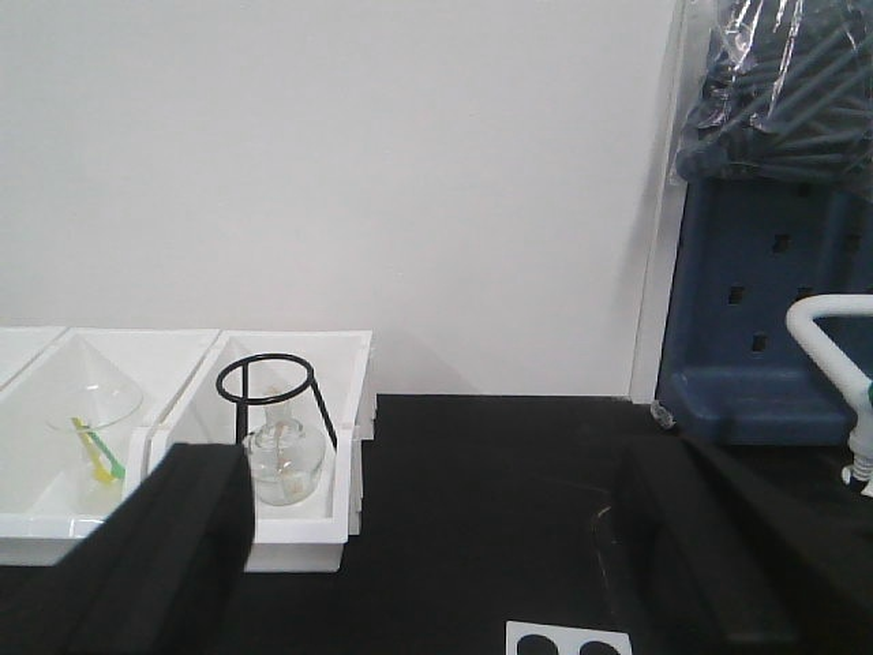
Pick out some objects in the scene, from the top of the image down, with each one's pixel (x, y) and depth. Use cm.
1. clear plastic bag: [786, 94]; 56.1 cm
2. blue plastic panel: [731, 371]; 72.5 cm
3. white curved pipe: [853, 385]; 45.1 cm
4. black ring stand: [242, 403]; 54.2 cm
5. glass flask: [285, 455]; 59.2 cm

